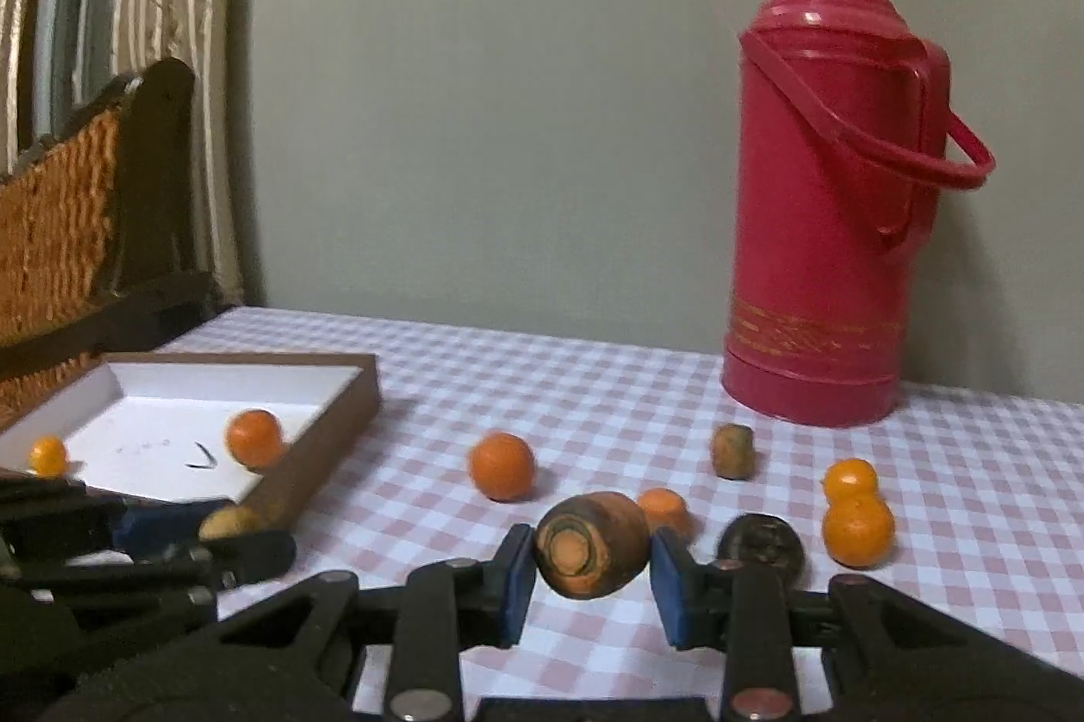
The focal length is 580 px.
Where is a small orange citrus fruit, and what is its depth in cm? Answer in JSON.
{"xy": [501, 459], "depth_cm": 32.0}
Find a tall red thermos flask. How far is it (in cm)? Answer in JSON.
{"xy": [812, 253], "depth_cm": 37.1}
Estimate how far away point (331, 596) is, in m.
0.082
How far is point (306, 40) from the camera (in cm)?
59.4
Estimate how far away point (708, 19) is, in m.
0.455
